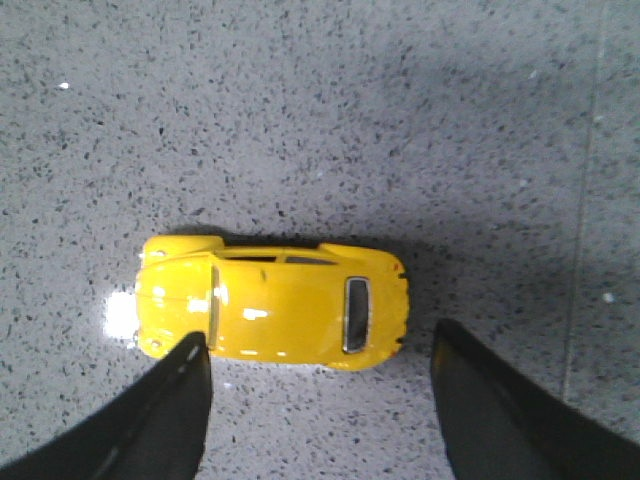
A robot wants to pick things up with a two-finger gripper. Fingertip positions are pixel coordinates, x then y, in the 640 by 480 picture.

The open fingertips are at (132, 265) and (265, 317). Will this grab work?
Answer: No

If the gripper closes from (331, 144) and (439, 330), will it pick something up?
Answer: No

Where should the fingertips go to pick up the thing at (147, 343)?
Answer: [[269, 374], [280, 217]]

